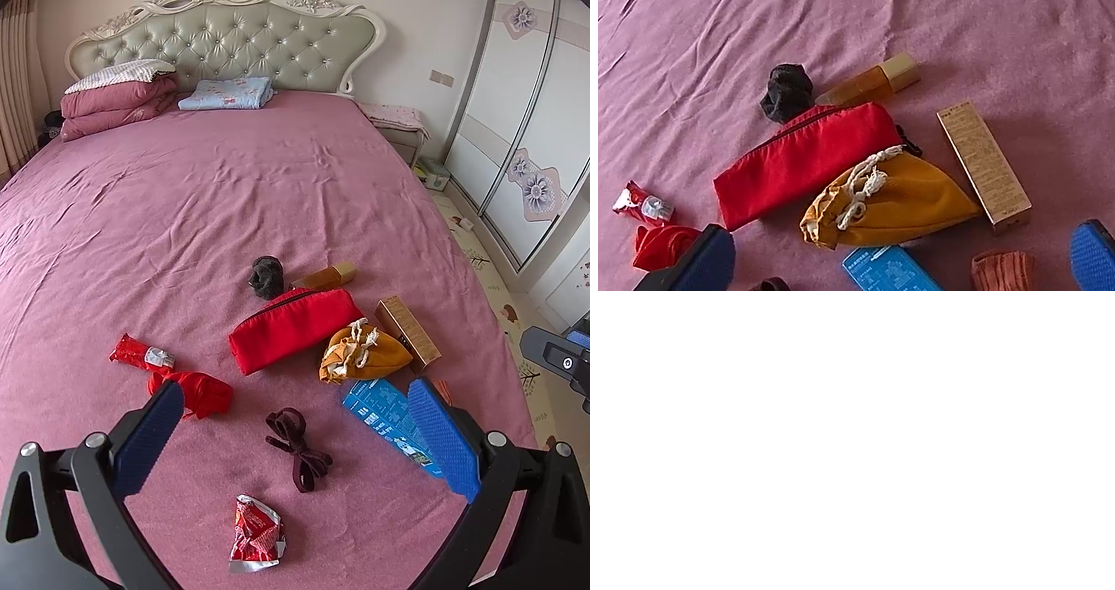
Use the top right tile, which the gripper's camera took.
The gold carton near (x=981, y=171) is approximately 3.8 cm in width.
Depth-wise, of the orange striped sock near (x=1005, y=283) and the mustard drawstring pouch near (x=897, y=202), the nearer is the orange striped sock.
